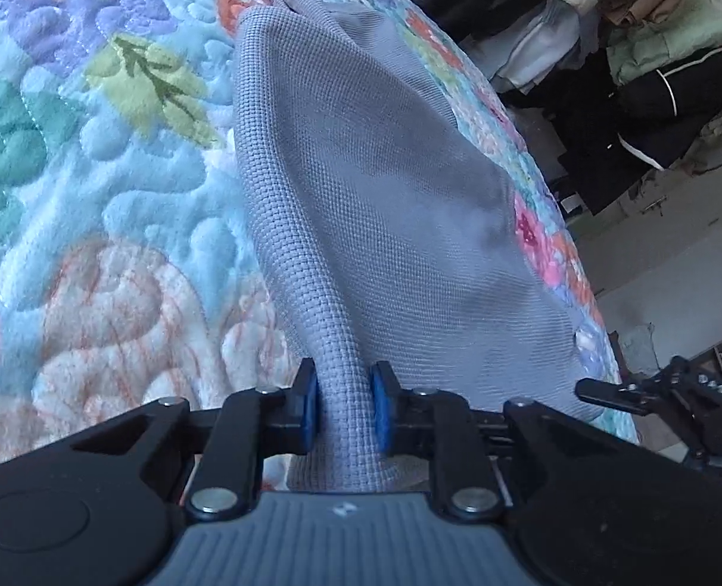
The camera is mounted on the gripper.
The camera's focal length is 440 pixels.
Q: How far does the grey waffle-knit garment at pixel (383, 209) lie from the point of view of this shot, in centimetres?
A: 23.2 cm
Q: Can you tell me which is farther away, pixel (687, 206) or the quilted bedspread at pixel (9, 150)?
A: pixel (687, 206)
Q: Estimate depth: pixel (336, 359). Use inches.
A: 5.4 in
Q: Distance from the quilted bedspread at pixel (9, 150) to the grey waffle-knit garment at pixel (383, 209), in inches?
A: 7.0 in
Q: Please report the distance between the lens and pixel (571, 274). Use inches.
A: 21.9 in
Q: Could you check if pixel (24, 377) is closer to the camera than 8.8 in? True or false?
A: true
